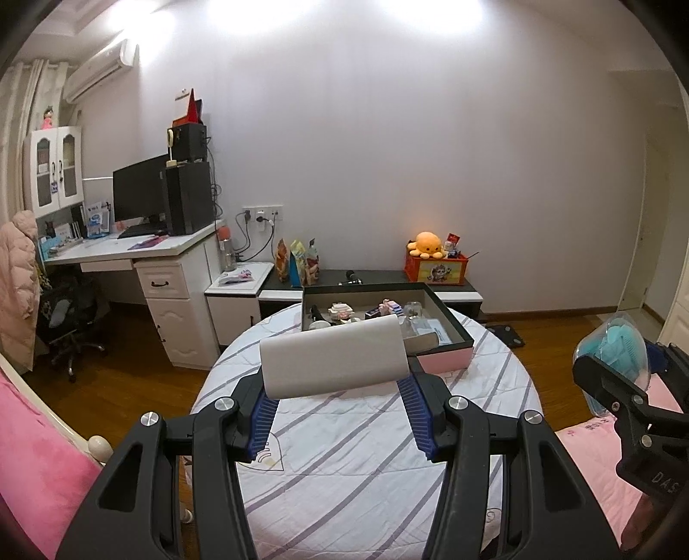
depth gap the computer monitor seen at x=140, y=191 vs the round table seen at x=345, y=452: 940 millimetres
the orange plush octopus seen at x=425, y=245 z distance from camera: 1326 millimetres
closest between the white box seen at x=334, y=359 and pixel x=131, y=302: the white box seen at x=334, y=359
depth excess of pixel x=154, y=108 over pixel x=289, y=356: 1050 millimetres
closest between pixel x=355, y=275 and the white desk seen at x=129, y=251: the white desk seen at x=129, y=251
